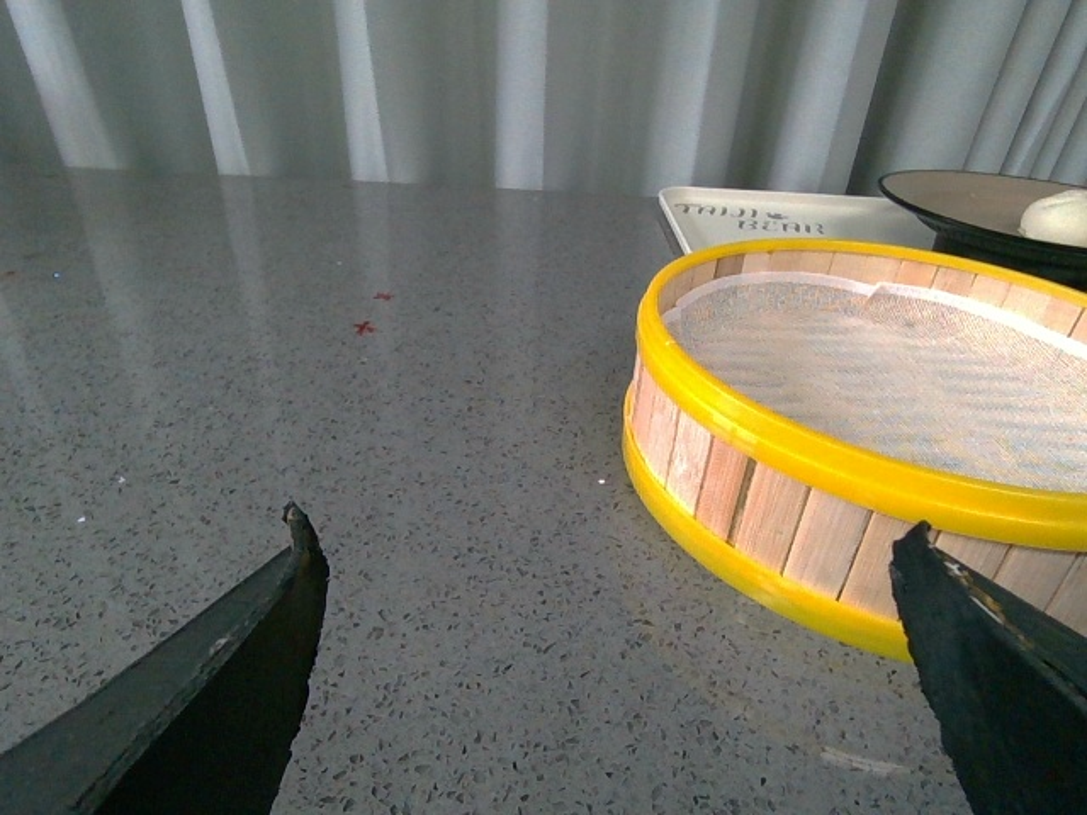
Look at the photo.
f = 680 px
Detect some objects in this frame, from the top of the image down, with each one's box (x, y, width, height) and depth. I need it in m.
1. white tray: [659, 187, 275, 66]; 0.644 m
2. white round object: [1019, 190, 68, 58]; 0.419 m
3. yellow rimmed wooden basket: [623, 239, 464, 421]; 0.208 m

